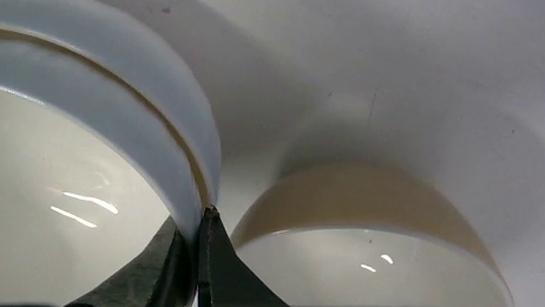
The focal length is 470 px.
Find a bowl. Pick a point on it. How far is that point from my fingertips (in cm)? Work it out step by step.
Where the fingertips would meet: at (194, 223), depth: about 14.9 cm
Bowl: at (347, 214), depth: about 15.6 cm
Forward = object depth - fingertip depth = 15.6 - 14.9 = 0.7 cm
Right of the fingertips: about 5.1 cm
Down from the fingertips: about -0.2 cm
Total distance = sqrt(forward^2 + right^2 + down^2) = sqrt(0.7^2 + 5.1^2 + (-0.2)^2) = 5.2 cm
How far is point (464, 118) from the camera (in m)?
0.185
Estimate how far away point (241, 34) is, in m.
0.180
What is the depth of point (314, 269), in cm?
25.1
